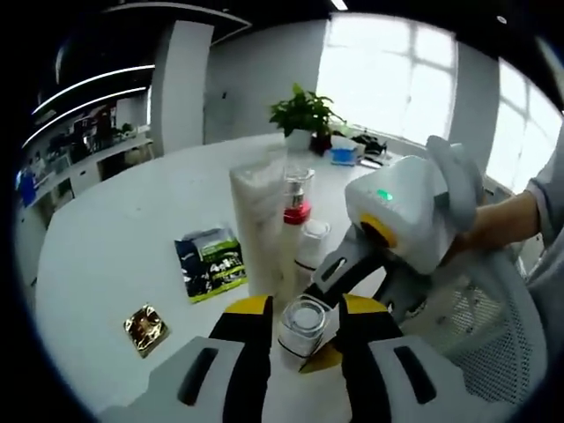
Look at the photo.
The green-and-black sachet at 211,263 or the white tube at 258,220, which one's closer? white tube
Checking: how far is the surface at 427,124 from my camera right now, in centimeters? 163.7
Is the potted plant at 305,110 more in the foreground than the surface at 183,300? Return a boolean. false
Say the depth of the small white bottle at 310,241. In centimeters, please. 17.3
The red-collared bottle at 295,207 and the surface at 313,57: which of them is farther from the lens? surface at 313,57
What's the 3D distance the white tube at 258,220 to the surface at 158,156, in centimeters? 292.3
